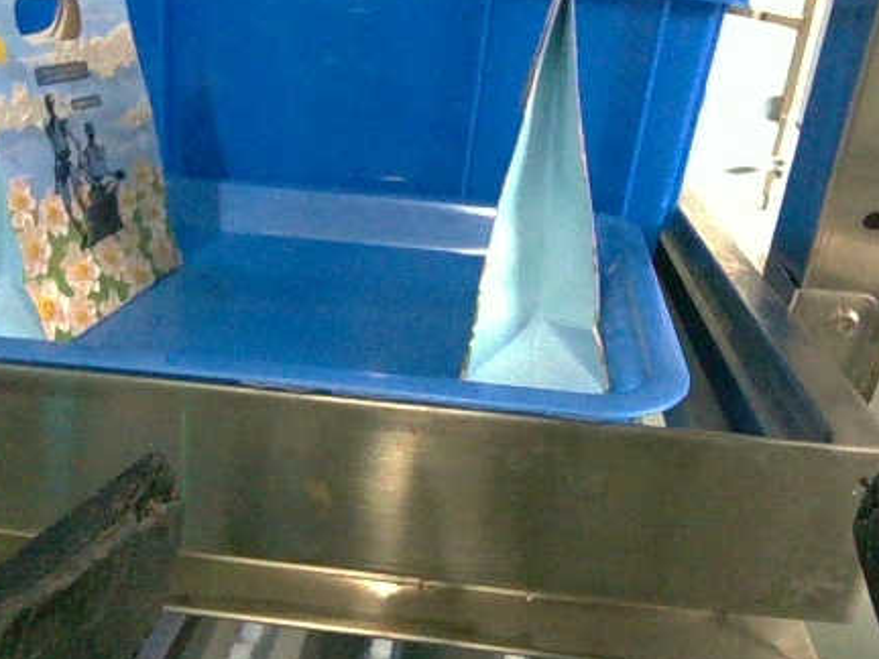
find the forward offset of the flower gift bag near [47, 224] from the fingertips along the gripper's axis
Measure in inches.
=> 9.0
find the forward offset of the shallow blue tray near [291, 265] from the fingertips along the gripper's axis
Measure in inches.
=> 12.9
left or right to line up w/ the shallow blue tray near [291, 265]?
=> left
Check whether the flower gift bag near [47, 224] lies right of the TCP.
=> no
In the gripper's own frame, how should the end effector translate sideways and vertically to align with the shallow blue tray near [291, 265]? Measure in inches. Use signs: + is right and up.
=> -4.1, -5.8
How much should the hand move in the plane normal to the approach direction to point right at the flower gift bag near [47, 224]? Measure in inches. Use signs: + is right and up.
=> -7.1, -3.0
